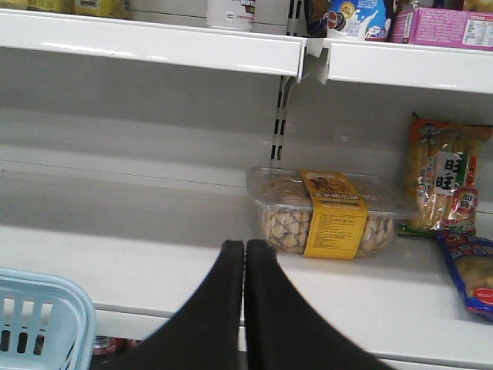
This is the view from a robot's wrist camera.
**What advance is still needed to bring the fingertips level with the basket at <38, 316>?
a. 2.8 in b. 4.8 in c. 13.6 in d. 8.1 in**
d

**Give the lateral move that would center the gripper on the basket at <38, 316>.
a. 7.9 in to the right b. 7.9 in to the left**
b

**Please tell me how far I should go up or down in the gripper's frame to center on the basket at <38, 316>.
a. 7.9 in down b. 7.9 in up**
a

